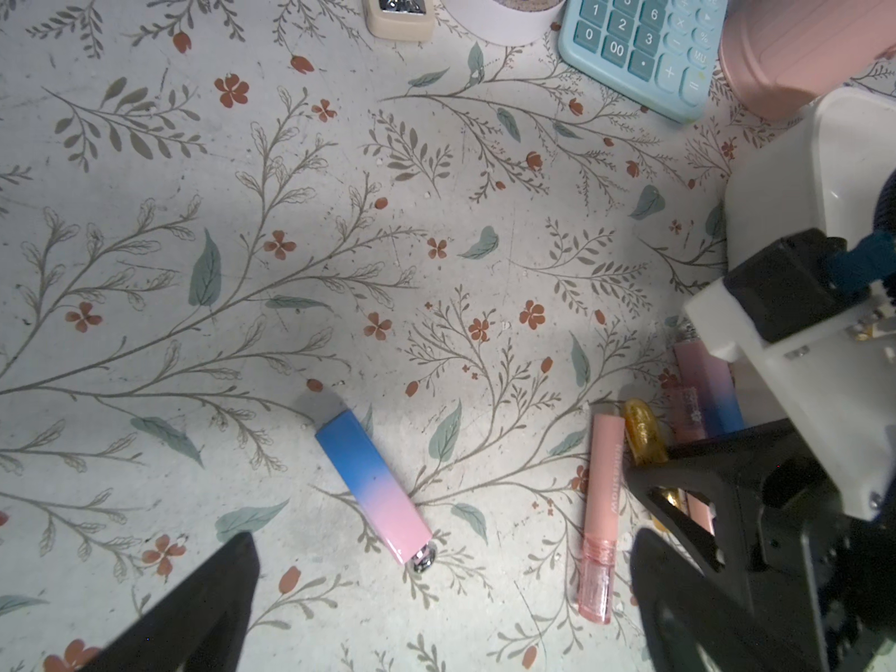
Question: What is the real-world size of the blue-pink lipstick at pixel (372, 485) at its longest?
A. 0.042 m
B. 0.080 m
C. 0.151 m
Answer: B.

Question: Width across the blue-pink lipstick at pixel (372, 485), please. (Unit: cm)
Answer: 2.0 cm

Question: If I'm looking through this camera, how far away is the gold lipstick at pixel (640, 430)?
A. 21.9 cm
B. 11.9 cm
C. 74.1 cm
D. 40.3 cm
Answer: A.

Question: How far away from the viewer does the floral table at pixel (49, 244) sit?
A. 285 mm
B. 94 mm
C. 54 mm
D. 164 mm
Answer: D.

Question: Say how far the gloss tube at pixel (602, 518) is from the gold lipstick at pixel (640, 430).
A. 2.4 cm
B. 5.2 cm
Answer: B.

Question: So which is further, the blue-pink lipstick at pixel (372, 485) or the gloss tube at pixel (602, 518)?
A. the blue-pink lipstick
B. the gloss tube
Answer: B.

